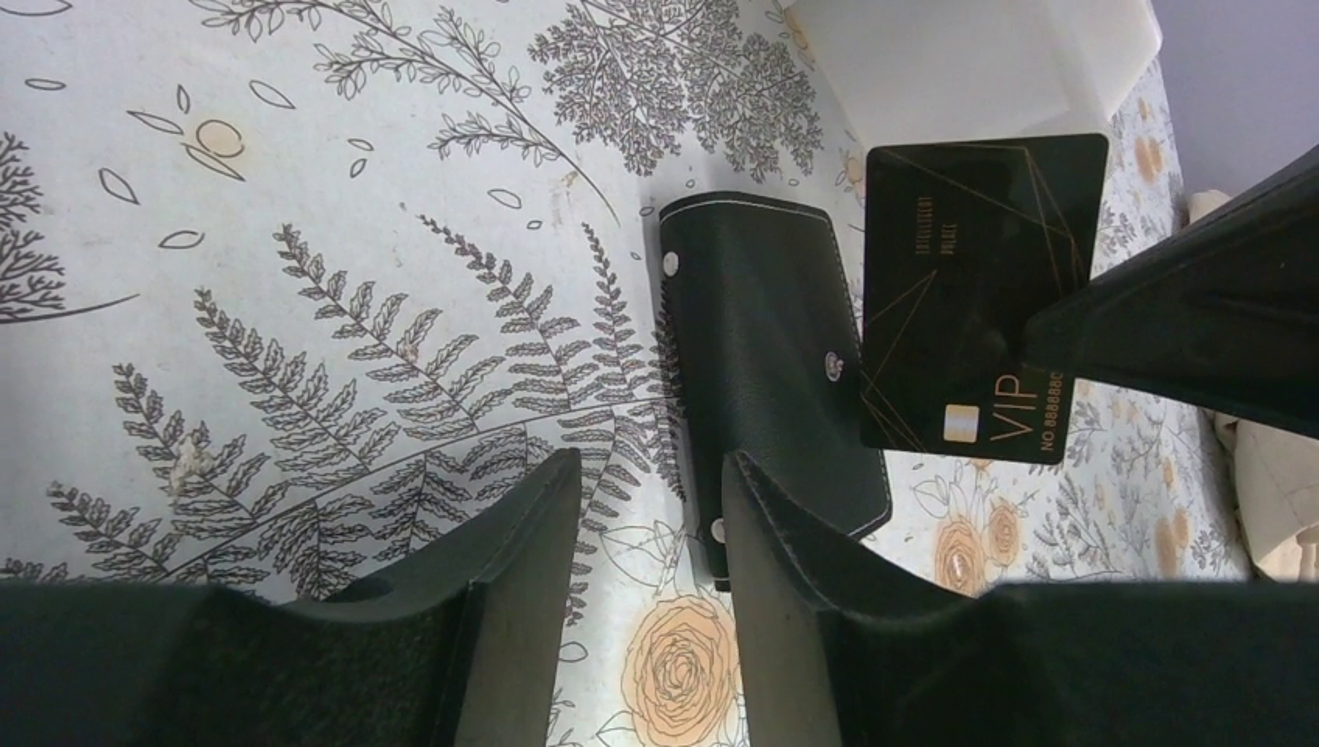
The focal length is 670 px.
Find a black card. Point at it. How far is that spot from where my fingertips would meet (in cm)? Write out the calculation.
Where the fingertips would meet: at (653, 465), depth ≈ 14.9 cm
Black card: at (982, 209), depth ≈ 16.5 cm
Ahead = object depth - fingertip depth = 16.5 - 14.9 = 1.6 cm
Right of the fingertips ≈ 8.1 cm
Down from the fingertips ≈ -6.1 cm
Total distance = √(ahead² + right² + down²) = √(1.6² + 8.1² + (-6.1)²) = 10.3 cm
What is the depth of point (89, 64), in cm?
11.4
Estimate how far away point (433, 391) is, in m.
0.144
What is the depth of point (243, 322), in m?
0.123
